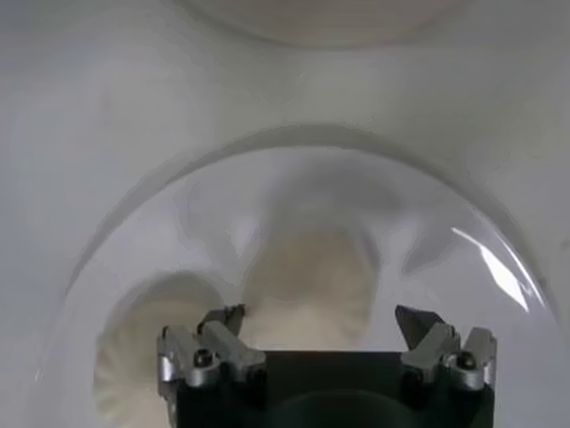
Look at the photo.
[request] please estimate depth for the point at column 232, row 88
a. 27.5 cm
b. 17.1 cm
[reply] a. 27.5 cm
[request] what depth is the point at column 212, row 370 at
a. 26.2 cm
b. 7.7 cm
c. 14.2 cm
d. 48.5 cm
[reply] c. 14.2 cm
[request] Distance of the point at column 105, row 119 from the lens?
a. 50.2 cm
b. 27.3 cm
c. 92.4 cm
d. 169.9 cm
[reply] b. 27.3 cm
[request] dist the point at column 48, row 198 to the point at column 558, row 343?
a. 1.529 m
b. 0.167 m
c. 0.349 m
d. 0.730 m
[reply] c. 0.349 m
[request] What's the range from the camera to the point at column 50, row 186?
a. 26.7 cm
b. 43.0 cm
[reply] a. 26.7 cm
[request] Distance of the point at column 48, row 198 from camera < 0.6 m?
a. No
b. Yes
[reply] b. Yes
